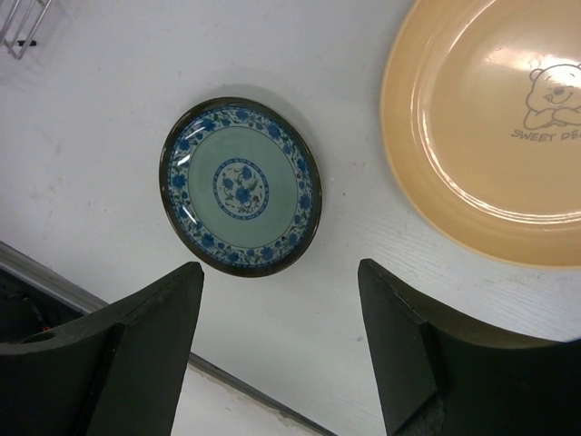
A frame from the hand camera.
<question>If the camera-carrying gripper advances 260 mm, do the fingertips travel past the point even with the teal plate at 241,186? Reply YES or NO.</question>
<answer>YES</answer>
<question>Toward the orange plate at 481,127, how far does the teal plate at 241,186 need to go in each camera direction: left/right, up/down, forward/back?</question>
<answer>right by 163 mm, up by 30 mm and back by 79 mm</answer>
